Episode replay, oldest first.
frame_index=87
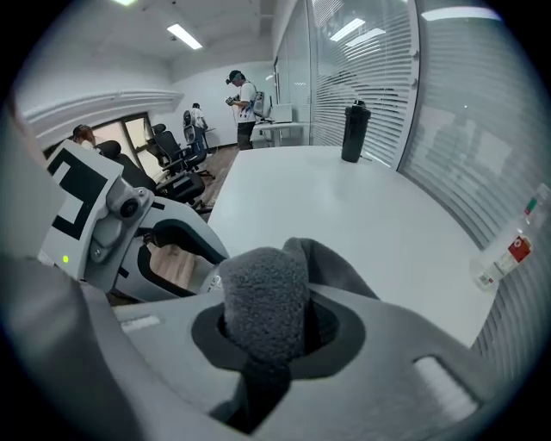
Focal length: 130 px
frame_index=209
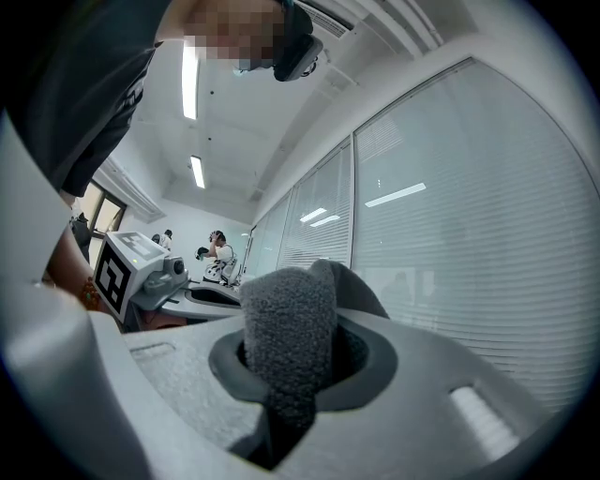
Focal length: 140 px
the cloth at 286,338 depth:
6.3 cm.
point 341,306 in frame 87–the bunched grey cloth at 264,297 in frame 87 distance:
4.4 cm.
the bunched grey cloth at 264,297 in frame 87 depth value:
6.5 cm.
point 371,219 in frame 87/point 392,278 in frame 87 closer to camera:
Point 392,278 in frame 87.
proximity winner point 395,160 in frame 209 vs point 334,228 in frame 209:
Point 395,160 in frame 209.
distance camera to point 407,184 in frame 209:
57.7 cm.
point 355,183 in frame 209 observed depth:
91.4 cm.
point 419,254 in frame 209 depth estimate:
47.0 cm.
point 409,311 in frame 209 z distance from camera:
43.7 cm.
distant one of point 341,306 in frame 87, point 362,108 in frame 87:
Point 362,108 in frame 87.
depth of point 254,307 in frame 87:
6.2 cm.
